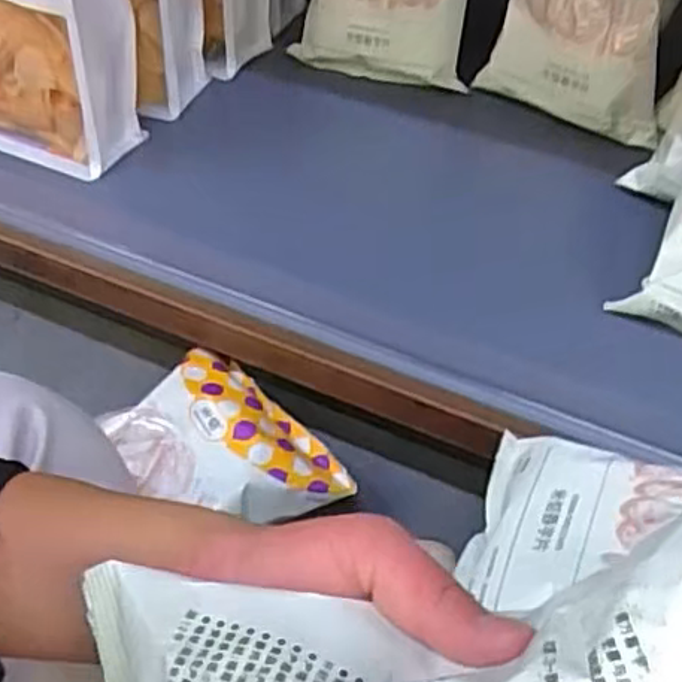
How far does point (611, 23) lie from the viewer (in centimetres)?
67.9

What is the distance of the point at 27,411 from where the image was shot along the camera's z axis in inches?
14.99

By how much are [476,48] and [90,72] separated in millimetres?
322

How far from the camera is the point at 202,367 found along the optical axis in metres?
0.610

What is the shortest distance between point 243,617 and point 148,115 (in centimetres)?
60.1

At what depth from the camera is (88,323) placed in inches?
29.89

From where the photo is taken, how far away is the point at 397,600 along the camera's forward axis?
25.4cm

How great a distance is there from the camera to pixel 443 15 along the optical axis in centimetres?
75.9

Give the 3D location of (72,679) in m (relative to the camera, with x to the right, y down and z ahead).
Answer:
(-0.106, 0.134, 0.339)

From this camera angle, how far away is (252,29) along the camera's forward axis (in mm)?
908

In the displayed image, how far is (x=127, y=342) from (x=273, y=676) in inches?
21.96

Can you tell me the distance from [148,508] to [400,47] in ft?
1.862

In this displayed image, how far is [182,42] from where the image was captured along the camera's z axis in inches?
30.69

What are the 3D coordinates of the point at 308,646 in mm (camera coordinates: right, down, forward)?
(-9, 85, 238)

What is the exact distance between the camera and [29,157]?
2.375 ft

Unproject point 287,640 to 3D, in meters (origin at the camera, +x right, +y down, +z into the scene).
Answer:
(-0.015, 0.083, 0.238)
